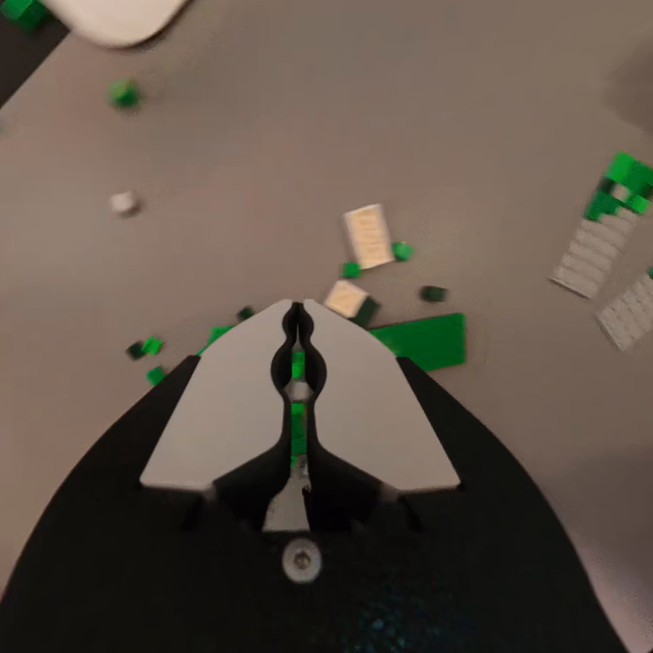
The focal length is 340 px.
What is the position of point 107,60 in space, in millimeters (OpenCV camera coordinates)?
(-112, -135, 161)

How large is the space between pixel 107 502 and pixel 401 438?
59mm

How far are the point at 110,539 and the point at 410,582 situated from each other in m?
0.047

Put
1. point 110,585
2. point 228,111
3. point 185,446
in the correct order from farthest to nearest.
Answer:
1. point 228,111
2. point 185,446
3. point 110,585

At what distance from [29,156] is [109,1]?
0.085 metres

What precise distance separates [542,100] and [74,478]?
276 millimetres

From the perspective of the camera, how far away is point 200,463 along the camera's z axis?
0.214ft

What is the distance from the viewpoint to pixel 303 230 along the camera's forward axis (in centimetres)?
19.2

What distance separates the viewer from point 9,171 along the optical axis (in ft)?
0.524

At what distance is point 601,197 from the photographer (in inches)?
8.51

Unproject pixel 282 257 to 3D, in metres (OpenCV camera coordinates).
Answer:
(-0.027, -0.040, 0.192)

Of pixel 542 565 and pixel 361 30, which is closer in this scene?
pixel 542 565

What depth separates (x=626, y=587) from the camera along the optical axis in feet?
0.896

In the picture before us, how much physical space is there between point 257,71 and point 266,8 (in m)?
0.030

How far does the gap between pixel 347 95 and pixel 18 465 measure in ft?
0.929

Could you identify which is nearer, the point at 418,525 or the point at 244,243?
the point at 418,525

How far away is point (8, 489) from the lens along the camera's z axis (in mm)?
182

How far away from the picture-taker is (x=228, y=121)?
0.578ft

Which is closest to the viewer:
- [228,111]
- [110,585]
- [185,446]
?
[110,585]

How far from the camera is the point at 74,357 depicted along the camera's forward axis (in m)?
0.179

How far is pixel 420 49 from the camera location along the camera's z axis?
189mm

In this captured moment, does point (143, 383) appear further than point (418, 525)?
Yes

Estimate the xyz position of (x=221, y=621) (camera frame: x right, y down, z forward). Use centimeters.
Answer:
(-1.4, 3.8, 4.3)
